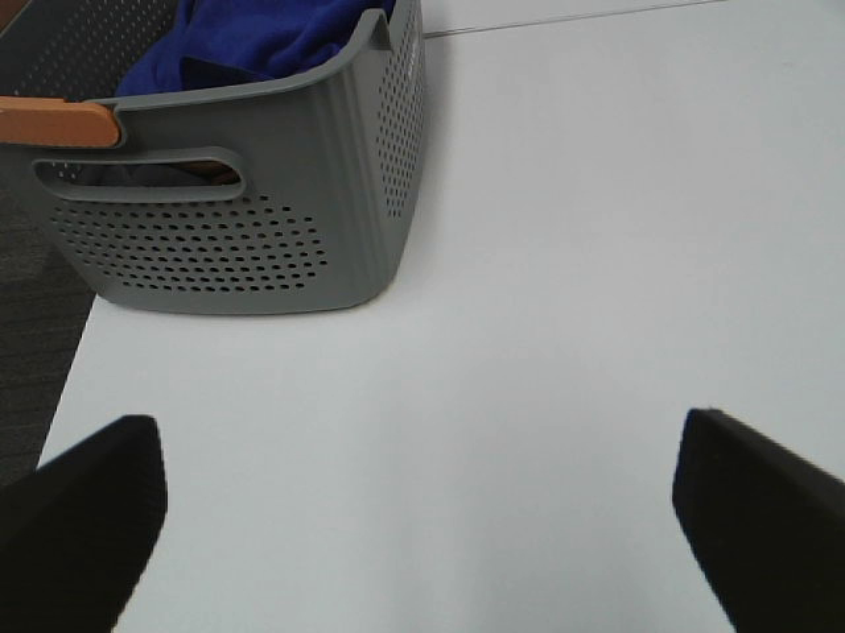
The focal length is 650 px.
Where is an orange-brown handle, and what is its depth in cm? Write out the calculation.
Pixel: (60, 121)
Opposite edges: (60, 146), (62, 98)
Span in pixels = √((62 - 60)² + (146 - 98)²) = 48 px
True span ≈ 2.4 cm
Distance from the camera = focal length × true span / span in pixels = 650 × 2.4 / 48 = 32.5 cm
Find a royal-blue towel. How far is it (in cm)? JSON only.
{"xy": [258, 38], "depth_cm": 55.3}
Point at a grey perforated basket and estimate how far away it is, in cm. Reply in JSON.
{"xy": [263, 239], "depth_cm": 39.7}
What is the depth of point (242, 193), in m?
0.36
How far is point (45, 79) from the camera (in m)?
0.46
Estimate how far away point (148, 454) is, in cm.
11.3
